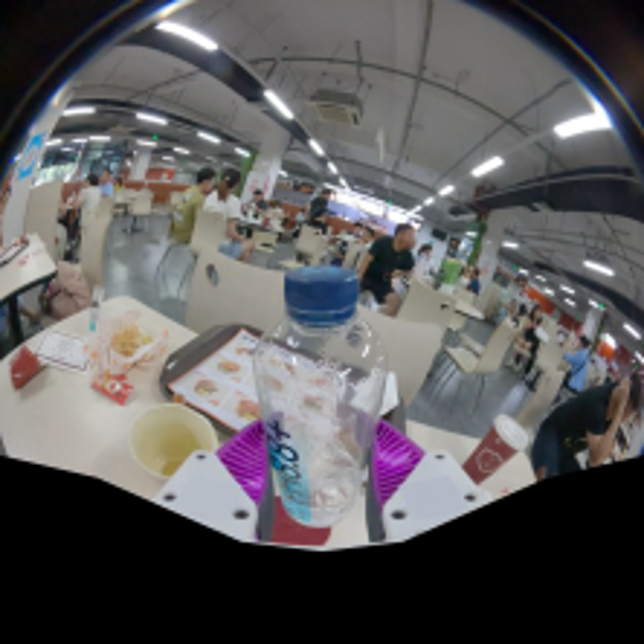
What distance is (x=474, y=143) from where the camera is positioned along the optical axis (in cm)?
279.5

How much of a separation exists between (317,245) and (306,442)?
3261mm

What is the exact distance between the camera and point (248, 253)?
2.367 meters

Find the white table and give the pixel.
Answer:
(56, 427)

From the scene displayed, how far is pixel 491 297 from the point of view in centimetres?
517.2

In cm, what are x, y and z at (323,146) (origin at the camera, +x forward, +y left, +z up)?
(556.0, -3.1, 466.6)

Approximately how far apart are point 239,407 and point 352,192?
24.123ft

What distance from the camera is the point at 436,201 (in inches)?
243.91

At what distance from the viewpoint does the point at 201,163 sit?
5.899 m

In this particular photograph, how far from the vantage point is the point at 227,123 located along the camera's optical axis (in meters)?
4.905

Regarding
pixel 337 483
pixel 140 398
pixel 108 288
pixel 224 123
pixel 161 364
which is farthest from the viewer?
pixel 224 123

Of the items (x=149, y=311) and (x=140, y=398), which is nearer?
(x=140, y=398)

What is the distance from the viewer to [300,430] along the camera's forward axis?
0.301 ft

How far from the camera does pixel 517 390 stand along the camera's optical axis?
2.782m

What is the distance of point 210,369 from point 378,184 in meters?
7.385

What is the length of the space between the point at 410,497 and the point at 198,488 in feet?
0.238

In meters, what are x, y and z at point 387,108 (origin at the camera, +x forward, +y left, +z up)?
(2.933, -1.077, 3.539)

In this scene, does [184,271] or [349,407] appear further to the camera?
[184,271]
